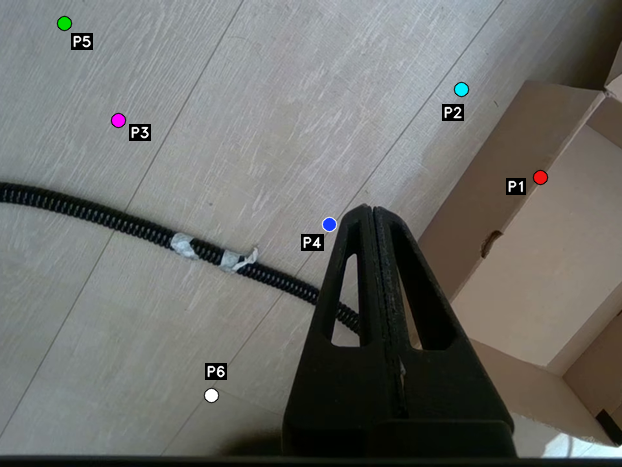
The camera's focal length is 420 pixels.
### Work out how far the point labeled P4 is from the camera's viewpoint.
Its depth is about 0.492 m.

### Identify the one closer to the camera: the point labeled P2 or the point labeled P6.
The point labeled P2 is closer to the camera.

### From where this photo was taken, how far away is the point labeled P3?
0.437 m.

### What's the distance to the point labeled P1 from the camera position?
That's 0.345 m.

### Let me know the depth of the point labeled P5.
I'd say 0.401 m.

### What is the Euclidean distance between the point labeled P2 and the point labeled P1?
Best guess: 0.143 m.

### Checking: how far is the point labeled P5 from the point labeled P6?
approx 0.472 m

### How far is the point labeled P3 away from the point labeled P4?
My estimate is 0.247 m.

